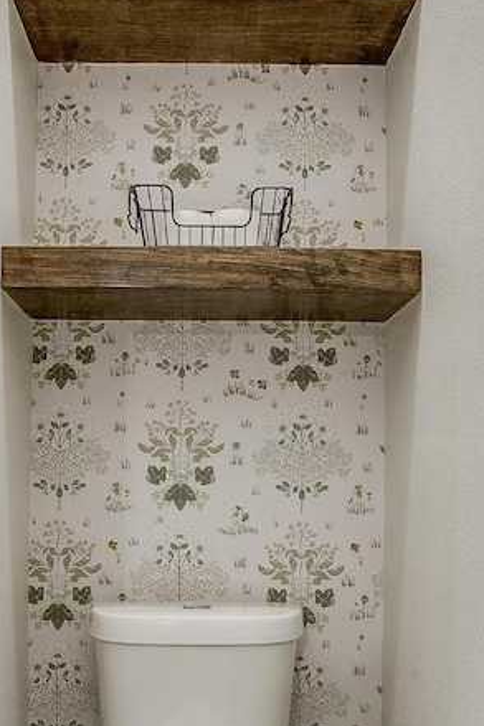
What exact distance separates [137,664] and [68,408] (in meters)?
0.55

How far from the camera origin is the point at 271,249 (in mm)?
1488

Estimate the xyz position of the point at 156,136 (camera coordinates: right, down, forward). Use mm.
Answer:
(-184, -465, 1803)

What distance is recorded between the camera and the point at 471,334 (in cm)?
122

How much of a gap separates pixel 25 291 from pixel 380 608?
95 cm

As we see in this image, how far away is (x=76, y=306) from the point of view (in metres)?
1.60

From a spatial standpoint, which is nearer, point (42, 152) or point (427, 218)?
point (427, 218)

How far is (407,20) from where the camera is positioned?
1.67m

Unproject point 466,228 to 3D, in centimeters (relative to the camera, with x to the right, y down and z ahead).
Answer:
(33, -19, 127)

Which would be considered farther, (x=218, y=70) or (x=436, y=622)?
(x=218, y=70)

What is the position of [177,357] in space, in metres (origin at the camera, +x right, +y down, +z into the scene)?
(-0.14, -0.01, 1.72)

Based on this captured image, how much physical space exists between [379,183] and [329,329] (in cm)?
33

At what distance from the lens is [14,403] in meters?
1.54

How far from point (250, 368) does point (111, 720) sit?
0.75 m

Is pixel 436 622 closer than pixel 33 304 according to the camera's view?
Yes

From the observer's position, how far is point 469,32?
1.29 meters

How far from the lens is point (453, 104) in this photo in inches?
53.4

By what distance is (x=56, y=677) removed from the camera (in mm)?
1614

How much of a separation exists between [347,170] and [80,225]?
1.87 ft

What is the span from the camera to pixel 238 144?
1812mm

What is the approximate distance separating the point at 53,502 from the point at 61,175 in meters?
0.69
